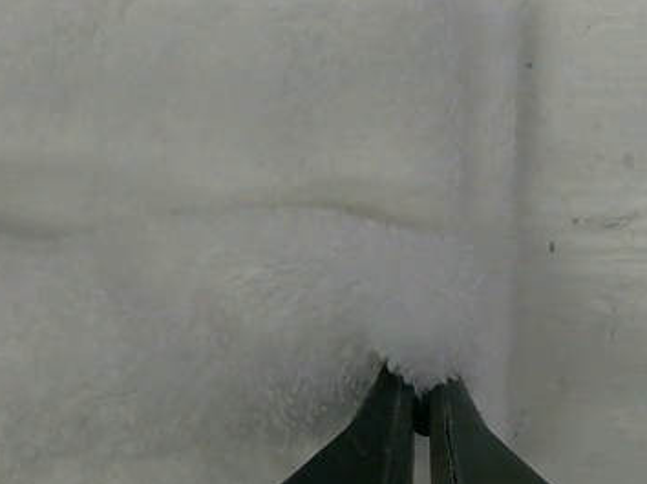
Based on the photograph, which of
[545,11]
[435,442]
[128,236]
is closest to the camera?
[435,442]

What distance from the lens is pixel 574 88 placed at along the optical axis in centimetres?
15.6

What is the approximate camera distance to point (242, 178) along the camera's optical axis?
0.560ft

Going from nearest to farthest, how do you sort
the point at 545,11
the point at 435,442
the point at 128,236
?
the point at 435,442 < the point at 545,11 < the point at 128,236

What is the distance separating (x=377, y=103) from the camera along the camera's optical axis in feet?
0.528

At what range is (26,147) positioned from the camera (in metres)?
0.178

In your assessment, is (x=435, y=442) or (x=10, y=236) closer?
(x=435, y=442)

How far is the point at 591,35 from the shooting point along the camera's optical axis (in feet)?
0.501

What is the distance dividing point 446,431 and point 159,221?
95 millimetres

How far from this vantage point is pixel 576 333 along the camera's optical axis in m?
0.172

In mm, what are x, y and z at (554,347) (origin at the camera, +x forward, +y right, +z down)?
(174, 58, 26)

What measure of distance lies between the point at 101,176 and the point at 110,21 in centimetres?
3.5

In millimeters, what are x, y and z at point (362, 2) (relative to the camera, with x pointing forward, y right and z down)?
(155, 9, -50)

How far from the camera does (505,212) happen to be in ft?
0.543

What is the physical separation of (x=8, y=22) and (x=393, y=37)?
3.26 inches

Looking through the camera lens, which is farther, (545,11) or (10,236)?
(10,236)

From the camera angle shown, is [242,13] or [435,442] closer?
[435,442]

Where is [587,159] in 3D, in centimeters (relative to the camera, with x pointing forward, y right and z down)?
(16.0, 6.0, -1.9)

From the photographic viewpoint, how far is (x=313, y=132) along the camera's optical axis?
0.165 meters

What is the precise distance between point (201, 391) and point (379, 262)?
0.051m

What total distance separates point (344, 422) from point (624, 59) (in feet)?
0.330

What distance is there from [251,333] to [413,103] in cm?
6.2

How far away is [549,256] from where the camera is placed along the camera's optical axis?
0.550 feet
